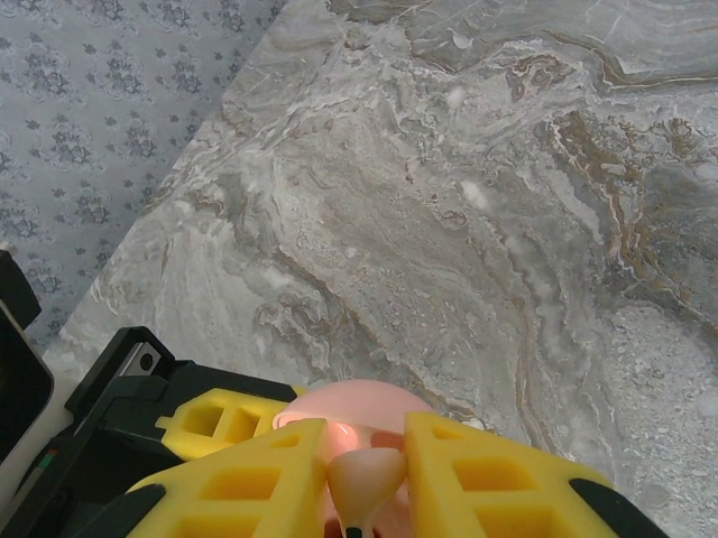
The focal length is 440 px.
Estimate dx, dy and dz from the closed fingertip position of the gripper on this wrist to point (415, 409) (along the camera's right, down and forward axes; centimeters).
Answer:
(1.2, -0.2, 1.1)

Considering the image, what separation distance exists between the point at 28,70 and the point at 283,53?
294 millimetres

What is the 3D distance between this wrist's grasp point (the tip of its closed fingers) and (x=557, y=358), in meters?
0.21

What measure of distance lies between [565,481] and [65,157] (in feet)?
2.16

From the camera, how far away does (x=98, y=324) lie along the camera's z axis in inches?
21.06

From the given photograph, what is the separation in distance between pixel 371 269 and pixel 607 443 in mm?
203

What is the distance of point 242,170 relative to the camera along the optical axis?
0.52 m

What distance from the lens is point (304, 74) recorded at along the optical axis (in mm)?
533

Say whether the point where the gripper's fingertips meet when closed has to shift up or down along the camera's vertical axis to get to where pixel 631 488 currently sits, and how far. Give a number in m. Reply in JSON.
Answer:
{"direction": "down", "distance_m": 0.079}

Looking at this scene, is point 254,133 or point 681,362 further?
point 254,133

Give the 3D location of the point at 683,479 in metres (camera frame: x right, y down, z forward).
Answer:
(0.162, 0.106, 0.217)

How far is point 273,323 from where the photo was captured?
395 mm

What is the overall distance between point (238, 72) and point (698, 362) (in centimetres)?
62.2

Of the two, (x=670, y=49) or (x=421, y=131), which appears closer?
(x=670, y=49)

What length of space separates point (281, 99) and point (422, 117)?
0.21 metres

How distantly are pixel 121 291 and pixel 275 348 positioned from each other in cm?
27.3

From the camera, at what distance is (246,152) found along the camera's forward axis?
0.53 meters

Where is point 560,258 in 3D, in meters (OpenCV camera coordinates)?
(0.133, -0.007, 0.292)

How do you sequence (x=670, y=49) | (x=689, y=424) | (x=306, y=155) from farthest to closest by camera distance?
(x=306, y=155)
(x=670, y=49)
(x=689, y=424)

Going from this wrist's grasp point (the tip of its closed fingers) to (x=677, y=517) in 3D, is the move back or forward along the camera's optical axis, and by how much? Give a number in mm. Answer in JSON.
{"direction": "forward", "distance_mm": 120}

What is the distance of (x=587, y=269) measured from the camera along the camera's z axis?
28.1 centimetres

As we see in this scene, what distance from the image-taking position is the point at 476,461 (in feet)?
0.23

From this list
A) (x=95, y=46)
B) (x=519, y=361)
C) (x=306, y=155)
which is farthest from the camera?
(x=95, y=46)

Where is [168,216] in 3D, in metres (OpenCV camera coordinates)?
(-0.245, -0.066, 0.555)

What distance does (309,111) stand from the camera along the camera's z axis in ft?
1.63

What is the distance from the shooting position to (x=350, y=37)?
20.33 inches

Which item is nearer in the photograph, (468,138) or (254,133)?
(468,138)
